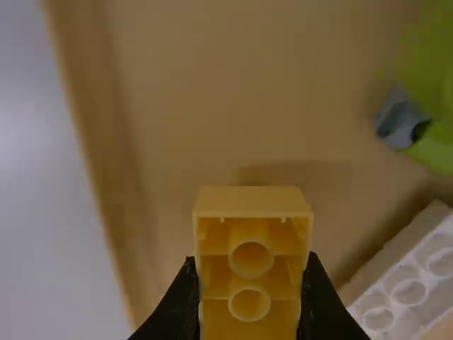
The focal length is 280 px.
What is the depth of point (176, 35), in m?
0.09
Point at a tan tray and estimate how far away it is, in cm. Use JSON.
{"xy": [206, 93], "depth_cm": 9.6}
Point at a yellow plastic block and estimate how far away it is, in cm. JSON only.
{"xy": [249, 202], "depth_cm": 8.5}
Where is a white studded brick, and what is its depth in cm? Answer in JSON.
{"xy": [405, 289], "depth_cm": 10.6}
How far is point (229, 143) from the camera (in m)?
0.10
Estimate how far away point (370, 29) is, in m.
0.09
